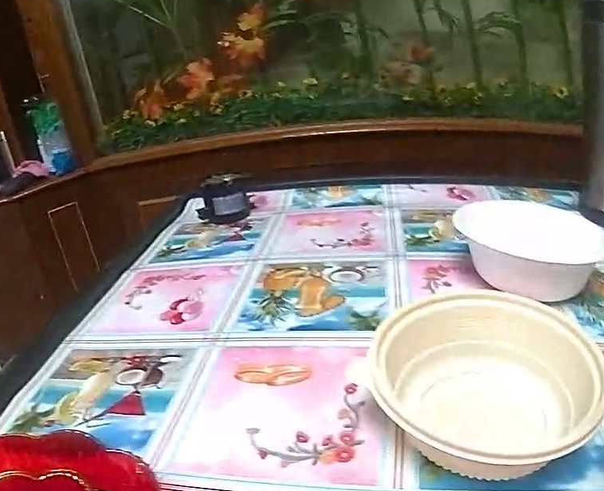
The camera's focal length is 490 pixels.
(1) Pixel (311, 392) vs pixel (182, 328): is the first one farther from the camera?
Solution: no
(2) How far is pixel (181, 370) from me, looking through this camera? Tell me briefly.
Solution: 34.4 cm from the camera.
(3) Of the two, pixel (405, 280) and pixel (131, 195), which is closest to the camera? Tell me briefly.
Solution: Pixel (405, 280), by the look of it.
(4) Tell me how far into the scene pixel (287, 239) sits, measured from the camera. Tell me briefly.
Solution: Maybe 55.5 cm.
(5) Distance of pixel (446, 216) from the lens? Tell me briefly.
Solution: About 57.9 cm.
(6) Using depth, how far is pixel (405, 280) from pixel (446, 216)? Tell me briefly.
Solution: Just about 17.6 cm.
